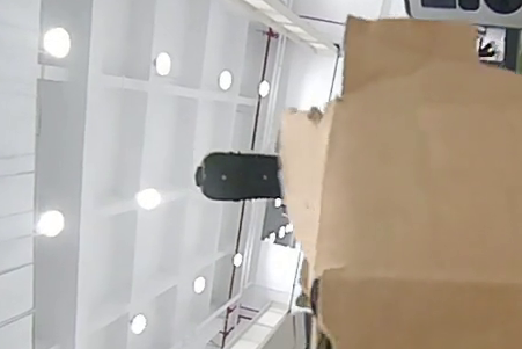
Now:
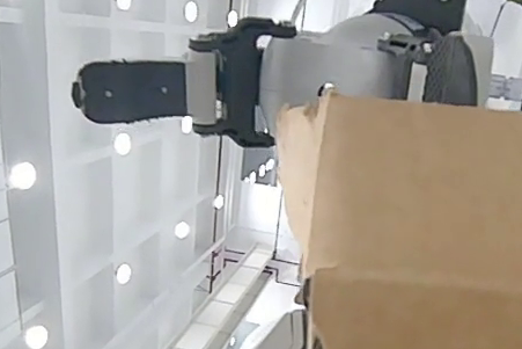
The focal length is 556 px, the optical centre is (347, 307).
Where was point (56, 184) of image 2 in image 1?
[81, 233]
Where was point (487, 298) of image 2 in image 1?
moved
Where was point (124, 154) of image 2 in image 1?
[149, 209]
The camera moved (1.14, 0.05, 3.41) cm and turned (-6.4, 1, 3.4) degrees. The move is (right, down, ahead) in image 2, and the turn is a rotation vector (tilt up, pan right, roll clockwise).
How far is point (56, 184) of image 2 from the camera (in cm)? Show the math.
Match in image 1: (81, 233)
Lens distortion: small
Without the rotation = (81, 233) rotated by (6.4, -1, -3.4) degrees = (58, 185)
Disparity in x = 58 − 56 = 2 px, too small to triangulate
Depth ≈ 480.1 cm
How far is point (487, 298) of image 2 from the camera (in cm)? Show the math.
Match in image 1: it moved, so can't triangulate
Depth ≈ 7.1 cm
